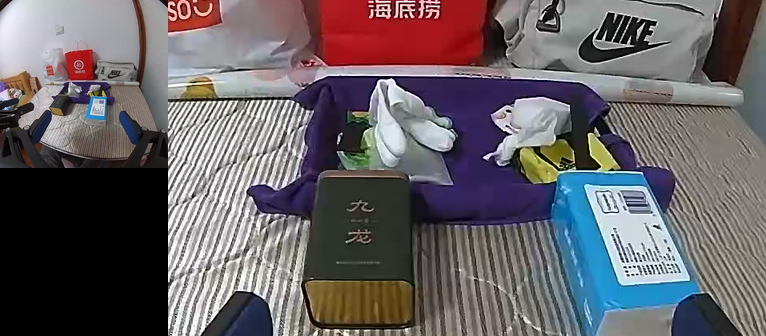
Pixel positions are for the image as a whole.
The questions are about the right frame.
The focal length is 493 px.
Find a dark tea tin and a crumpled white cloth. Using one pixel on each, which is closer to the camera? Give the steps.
Dark tea tin: at (361, 251), depth ≈ 34.4 cm
Crumpled white cloth: at (529, 123), depth ≈ 52.4 cm
Compare the depths: 34.4 < 52.4
Closer to the camera: dark tea tin
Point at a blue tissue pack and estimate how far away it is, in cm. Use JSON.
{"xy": [621, 255], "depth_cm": 37.0}
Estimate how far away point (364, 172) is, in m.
0.416
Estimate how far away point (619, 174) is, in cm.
45.2
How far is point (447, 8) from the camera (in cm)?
64.3
